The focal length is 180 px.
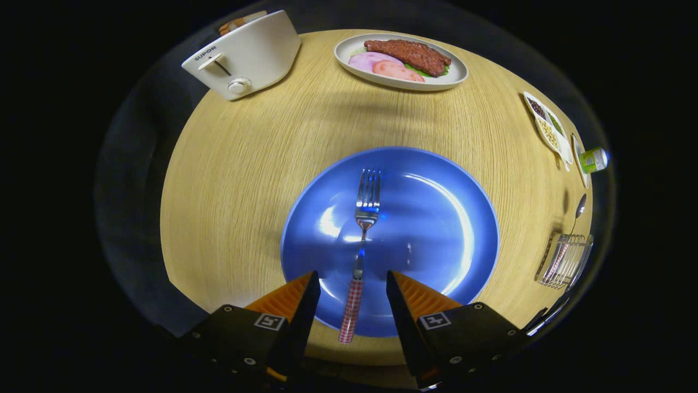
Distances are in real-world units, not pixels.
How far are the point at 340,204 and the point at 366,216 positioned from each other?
1.10 inches

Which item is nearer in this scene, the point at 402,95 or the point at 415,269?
the point at 415,269

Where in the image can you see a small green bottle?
(593, 159)

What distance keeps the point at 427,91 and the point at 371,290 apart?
288 millimetres

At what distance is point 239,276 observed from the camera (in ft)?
0.621

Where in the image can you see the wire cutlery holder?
(564,261)

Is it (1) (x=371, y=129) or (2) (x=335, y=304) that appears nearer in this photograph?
(2) (x=335, y=304)

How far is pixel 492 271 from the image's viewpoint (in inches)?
4.81

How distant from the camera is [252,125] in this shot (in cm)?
20.0

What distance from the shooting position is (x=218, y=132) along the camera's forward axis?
0.208 meters

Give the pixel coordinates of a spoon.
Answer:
(578, 210)

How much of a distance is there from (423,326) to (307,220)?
5.34 inches

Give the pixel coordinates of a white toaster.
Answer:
[246,55]

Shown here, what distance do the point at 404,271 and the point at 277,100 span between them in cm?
29.8

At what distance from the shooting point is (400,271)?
0.163 meters

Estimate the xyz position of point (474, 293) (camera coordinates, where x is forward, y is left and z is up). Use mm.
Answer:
(125, -121, -103)

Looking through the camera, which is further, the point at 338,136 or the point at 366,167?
the point at 338,136

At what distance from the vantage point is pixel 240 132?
20.1cm

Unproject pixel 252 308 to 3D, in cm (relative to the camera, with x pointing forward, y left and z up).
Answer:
(7.8, 6.2, -7.4)

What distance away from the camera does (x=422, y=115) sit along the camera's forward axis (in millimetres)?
178

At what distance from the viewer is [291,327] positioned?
6.8 centimetres

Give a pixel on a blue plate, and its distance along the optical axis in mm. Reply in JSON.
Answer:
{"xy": [436, 219], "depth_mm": 160}

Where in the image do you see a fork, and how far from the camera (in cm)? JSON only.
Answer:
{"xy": [364, 219], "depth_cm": 16.3}
